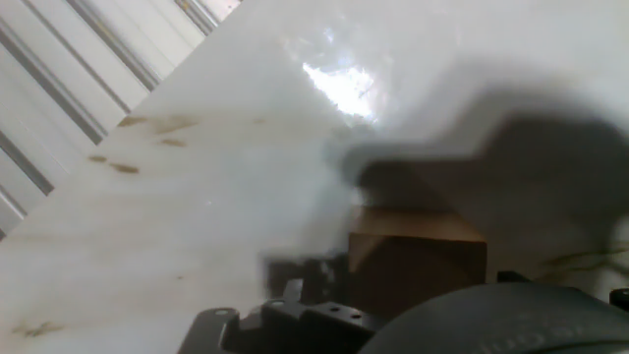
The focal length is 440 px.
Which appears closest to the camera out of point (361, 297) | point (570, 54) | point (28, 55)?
point (361, 297)

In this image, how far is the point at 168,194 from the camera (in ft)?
0.838

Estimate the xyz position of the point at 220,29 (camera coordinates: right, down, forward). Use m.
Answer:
(-0.054, -0.081, 0.242)

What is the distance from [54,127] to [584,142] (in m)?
0.292

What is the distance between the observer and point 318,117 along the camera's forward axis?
24.4 cm

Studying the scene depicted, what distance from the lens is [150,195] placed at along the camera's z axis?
0.840ft

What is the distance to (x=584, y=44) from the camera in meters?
0.229

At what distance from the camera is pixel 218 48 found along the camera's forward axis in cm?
24.3

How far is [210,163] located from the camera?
0.251 meters

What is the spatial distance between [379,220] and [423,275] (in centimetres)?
3.8

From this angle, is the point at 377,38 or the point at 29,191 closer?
the point at 377,38

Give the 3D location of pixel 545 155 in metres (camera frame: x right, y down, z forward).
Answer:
(0.120, -0.012, 0.237)

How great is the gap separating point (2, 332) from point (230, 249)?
6.13 inches

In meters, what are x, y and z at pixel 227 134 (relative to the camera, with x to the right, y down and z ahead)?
(-0.052, -0.025, 0.248)

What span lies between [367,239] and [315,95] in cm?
9.4

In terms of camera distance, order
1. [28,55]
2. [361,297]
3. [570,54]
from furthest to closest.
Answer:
1. [28,55]
2. [570,54]
3. [361,297]

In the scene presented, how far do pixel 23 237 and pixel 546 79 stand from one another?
0.309 metres

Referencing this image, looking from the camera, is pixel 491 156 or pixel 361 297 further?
pixel 491 156

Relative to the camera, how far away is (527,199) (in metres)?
0.241

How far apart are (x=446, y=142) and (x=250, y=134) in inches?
4.24

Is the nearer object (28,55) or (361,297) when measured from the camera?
(361,297)

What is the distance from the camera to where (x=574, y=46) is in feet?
0.751

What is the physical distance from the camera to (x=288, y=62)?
0.241 m
